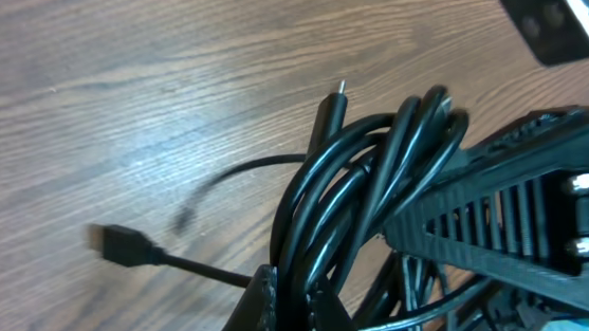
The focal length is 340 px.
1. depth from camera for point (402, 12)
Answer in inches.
17.5
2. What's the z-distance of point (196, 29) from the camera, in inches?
13.0
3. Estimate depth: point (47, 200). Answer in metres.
0.260
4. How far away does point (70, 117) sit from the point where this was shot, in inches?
10.9
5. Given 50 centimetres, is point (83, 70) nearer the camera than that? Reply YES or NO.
YES
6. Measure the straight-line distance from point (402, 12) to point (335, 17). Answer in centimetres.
10.6
